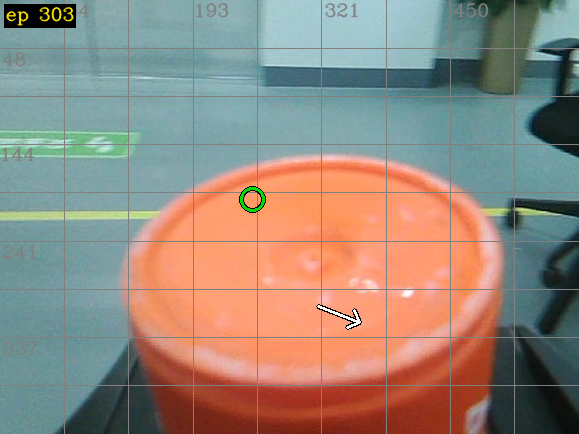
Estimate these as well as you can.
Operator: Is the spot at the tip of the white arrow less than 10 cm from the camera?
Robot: yep
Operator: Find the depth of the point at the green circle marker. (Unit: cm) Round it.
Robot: Depth: 9 cm.
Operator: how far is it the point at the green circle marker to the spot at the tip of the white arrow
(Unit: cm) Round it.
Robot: About 3 cm, straight-line.
